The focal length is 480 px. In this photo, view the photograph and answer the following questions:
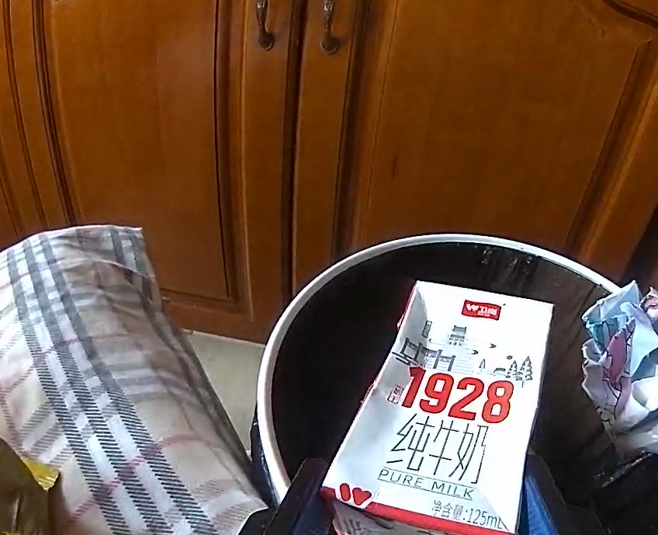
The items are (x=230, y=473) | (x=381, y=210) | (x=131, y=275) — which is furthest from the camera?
(x=381, y=210)

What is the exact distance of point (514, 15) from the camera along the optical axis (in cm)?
42.2

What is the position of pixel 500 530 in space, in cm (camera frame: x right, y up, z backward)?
(3.5, -5.5, -8.5)

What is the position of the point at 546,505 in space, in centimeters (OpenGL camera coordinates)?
(4.3, -4.8, -8.1)

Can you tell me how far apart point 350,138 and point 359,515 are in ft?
1.645

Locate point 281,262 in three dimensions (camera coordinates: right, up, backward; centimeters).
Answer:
(-6.8, 0.9, -68.2)

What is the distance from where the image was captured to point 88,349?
0.200 meters

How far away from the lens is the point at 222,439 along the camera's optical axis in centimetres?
18.8

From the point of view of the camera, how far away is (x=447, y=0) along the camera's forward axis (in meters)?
0.432

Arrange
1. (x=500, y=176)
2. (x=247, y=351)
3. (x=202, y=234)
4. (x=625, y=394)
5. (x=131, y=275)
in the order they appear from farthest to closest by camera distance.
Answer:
(x=247, y=351)
(x=202, y=234)
(x=500, y=176)
(x=131, y=275)
(x=625, y=394)

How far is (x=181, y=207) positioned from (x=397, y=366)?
591mm

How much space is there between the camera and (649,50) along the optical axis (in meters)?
0.394

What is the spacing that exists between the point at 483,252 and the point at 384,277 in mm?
58

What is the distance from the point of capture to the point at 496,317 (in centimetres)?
14.0

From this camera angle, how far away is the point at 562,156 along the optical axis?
49.8 cm

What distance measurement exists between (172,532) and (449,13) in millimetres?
493

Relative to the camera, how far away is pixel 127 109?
1.912 ft

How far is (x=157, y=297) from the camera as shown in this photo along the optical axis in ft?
0.961

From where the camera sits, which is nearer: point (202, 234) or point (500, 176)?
point (500, 176)

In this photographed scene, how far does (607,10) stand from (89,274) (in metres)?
0.511

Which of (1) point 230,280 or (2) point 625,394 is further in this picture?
(1) point 230,280

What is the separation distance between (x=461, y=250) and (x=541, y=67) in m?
0.321

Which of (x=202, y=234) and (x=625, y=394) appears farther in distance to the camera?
(x=202, y=234)
